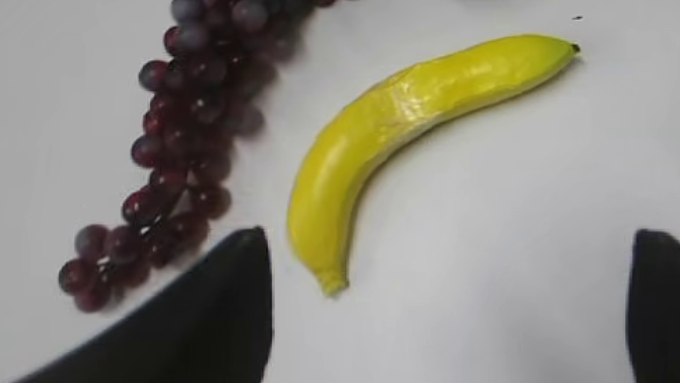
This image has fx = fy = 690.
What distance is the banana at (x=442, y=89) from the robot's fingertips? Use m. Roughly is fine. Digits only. 0.24
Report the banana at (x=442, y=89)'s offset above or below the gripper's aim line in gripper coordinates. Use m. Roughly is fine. down by 0.05
